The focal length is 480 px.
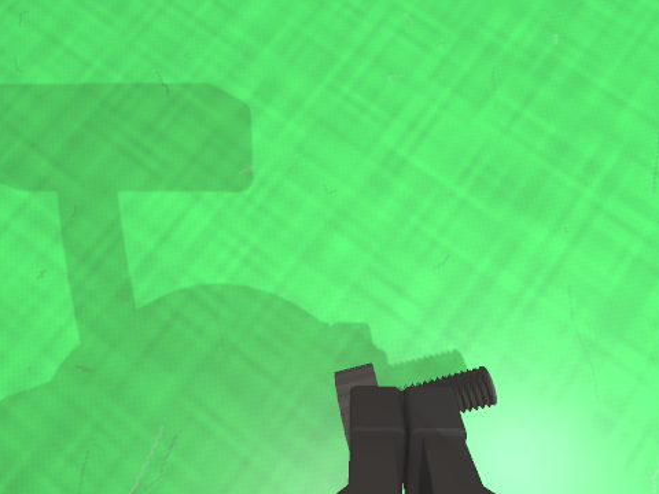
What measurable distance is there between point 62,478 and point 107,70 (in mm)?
142

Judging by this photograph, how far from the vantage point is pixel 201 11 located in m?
0.184

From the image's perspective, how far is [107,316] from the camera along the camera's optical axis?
0.543 ft

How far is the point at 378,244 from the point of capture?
0.164 meters

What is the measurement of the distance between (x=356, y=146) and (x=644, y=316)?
0.112 metres

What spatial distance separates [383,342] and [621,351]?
0.254 ft

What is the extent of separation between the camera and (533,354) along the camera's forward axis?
154mm

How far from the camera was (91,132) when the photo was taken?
17.8 centimetres

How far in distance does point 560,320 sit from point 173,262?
13.2 cm

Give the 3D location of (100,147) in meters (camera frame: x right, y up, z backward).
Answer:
(-0.082, 0.036, -0.177)

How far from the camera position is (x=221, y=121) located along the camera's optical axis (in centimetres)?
17.6

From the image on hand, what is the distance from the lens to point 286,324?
0.528 feet

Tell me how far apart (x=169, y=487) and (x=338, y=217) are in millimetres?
103

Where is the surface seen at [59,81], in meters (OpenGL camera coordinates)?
(-0.100, 0.062, -0.182)

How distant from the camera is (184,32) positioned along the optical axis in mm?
183

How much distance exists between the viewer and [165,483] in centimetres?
15.5

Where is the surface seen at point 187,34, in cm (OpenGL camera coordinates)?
(-5.3, 8.0, -18.3)
